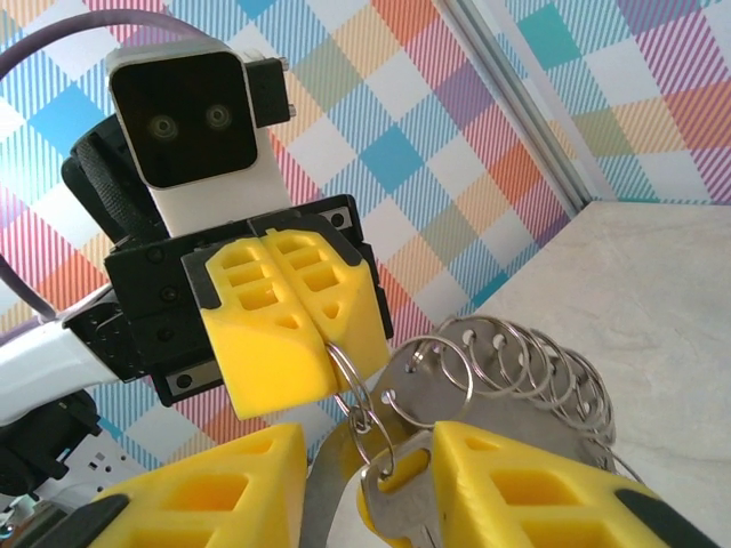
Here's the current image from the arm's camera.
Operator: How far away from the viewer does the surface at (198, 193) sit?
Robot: It's about 17.3 cm away.
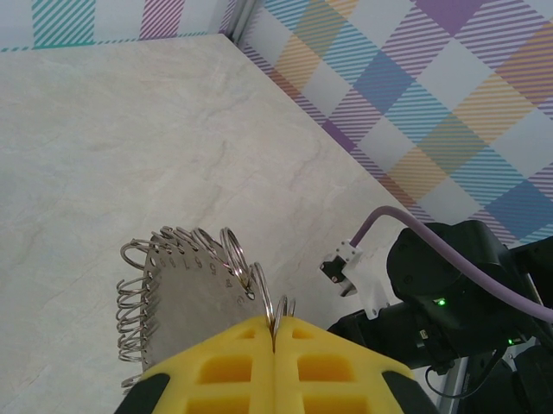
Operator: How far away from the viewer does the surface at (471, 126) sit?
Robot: It's about 60.6 cm away.
